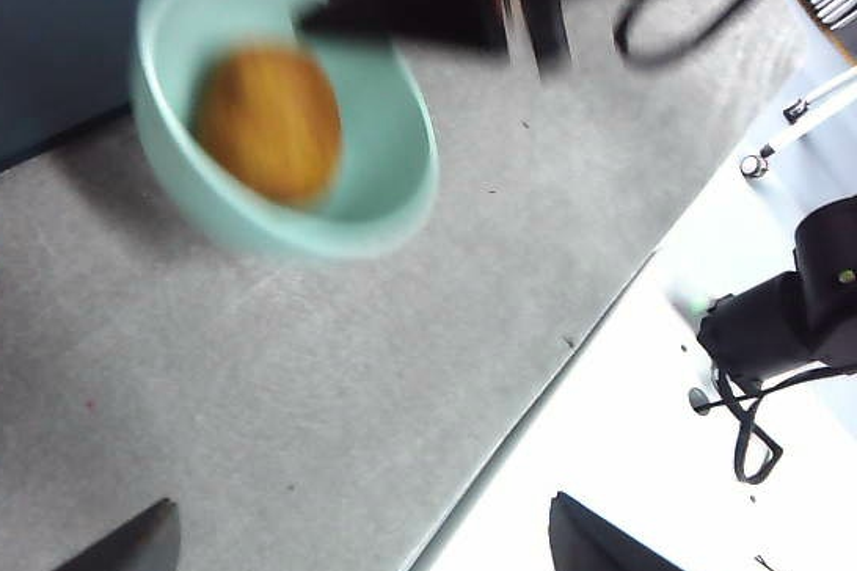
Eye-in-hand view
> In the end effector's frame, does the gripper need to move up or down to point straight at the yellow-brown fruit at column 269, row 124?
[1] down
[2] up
[2]
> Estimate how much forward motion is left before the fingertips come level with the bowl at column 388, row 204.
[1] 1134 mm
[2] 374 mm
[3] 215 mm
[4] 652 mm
[3]
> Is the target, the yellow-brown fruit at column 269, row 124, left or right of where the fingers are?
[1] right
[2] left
[2]
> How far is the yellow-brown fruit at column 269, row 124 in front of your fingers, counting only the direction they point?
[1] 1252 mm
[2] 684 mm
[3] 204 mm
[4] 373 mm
[3]
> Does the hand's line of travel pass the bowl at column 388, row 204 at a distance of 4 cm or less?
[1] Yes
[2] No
[1]
